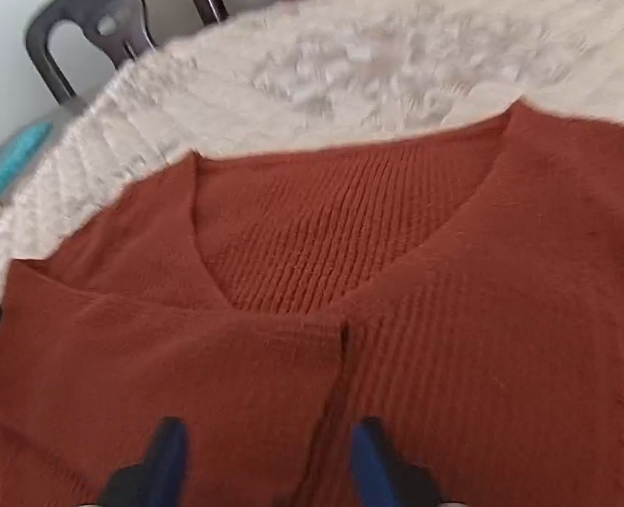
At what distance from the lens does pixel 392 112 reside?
8.76 inches

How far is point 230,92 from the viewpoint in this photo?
31.9 cm

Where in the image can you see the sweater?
(452, 339)

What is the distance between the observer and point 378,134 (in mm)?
214

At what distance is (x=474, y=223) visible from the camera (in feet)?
0.48

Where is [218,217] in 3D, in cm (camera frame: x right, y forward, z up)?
(-4.3, 20.5, 1.7)

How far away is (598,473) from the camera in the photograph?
80 millimetres

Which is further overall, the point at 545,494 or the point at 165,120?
the point at 165,120

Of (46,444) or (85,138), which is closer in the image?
(46,444)

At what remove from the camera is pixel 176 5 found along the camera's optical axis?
629mm

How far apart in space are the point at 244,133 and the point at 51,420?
193 mm

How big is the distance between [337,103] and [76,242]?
173 millimetres

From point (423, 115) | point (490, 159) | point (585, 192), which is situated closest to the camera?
point (585, 192)

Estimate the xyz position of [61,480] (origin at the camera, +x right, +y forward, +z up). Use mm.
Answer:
(-95, 134, -85)

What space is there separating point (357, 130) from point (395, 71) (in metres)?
0.06

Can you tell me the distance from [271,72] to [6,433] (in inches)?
11.49

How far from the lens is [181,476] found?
9.1 cm

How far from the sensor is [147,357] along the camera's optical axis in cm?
15.4
